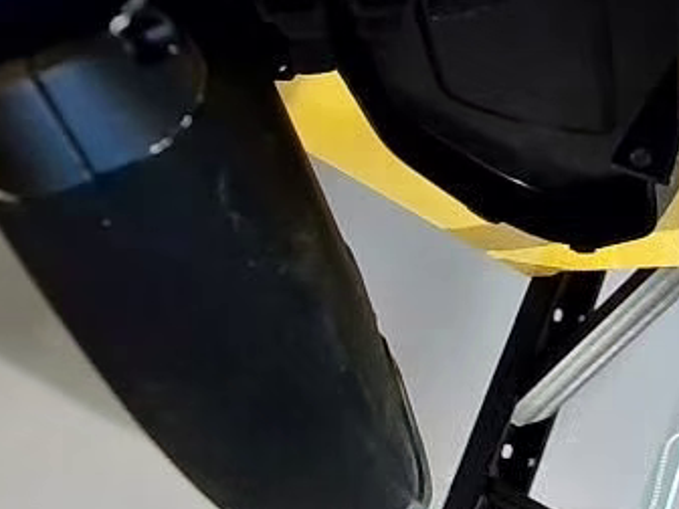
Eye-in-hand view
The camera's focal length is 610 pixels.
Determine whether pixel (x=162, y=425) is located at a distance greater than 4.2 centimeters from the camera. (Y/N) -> Y.
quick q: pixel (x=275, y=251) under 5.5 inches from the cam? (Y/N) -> Y.
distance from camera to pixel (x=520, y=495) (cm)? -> 66.4 centimeters.
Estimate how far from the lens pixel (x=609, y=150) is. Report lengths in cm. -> 15.0 centimeters.
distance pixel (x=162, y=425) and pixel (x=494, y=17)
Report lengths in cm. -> 10.7 centimeters.
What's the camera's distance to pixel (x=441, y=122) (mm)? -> 166 millimeters.
